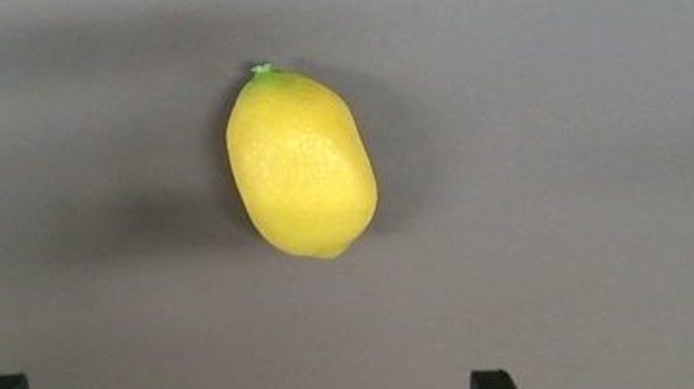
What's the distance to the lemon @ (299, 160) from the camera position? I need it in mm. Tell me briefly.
The lemon @ (299, 160) appears at a camera distance of 317 millimetres.

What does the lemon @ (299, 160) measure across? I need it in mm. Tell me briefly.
The width of the lemon @ (299, 160) is 57 millimetres.

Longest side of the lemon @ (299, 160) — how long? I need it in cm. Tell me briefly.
Based on the photo, the length of the lemon @ (299, 160) is estimated at 9.6 centimetres.

